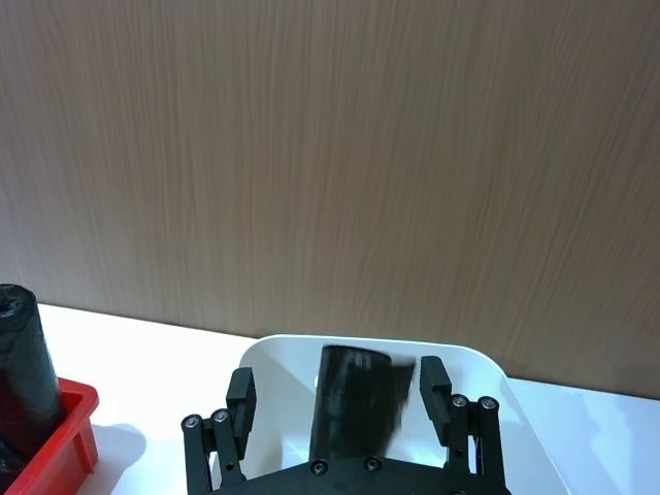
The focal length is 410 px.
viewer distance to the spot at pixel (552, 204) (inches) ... 13.9
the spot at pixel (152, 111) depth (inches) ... 14.4
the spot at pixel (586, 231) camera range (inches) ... 14.1
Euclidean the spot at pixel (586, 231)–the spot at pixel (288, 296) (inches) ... 11.5
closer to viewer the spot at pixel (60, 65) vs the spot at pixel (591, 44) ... spot at pixel (591, 44)
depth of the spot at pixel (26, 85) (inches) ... 14.6
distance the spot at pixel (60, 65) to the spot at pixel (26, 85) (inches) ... 1.7
